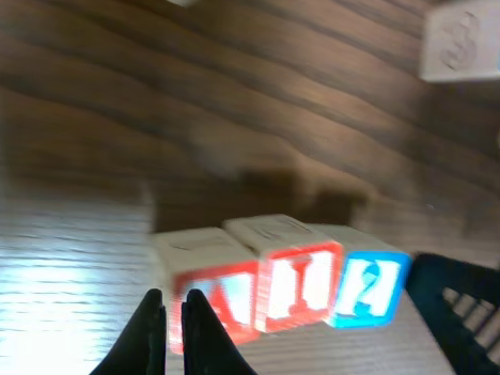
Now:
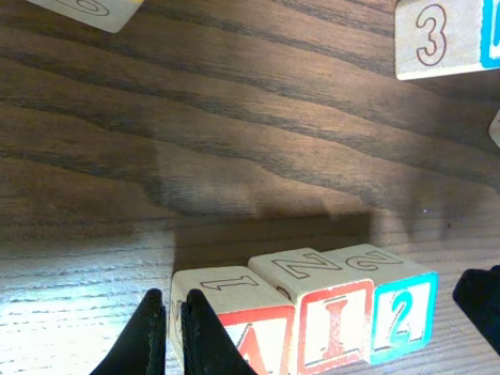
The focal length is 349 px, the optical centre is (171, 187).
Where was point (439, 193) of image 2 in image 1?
[444, 192]
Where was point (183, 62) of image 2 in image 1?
[233, 40]
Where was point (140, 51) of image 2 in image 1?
[197, 25]
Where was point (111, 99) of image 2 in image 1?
[166, 66]
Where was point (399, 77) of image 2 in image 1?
[423, 78]
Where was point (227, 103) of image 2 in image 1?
[267, 82]
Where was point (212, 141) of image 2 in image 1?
[249, 116]
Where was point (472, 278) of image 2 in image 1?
moved
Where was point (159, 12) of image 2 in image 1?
out of view
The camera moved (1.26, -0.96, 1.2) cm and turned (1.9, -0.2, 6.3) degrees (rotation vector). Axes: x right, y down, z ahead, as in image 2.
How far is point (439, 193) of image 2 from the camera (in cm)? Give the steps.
Match in image 1: (444, 192)
Lens distortion: small
With the camera's turn undone = (444, 192) rotated by (-1.9, 0.2, -6.3) degrees = (445, 173)
Shift in y = 173 − 193 = -20 px
Pixels from centre = 173 − 187 = -14 px
Depth = (focal length × move down − pixels from centre × move ahead) / shift = (349 × (-0.96) − (-14) × 1.2) / (-20) = (-335.04 − (-16.8)) / (-20) = -318.24 / (-20) = 15.9 cm
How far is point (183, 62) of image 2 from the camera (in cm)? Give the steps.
Match in image 1: (233, 40)
Lens distortion: small
With the camera's turn undone = (233, 40) rotated by (-1.9, 0.2, -6.3) degrees = (218, 47)
Shift in x = 218 − 183 = 35 px
Pixels from centre = 218 − 171 = 47 px
Depth = (focal length × move right − pixels from centre × move ahead) / shift = (349 × 1.26 − 47 × 1.2) / 35 = (439.74 − 56.4) / 35 = 383.34 / 35 = 11.0 cm
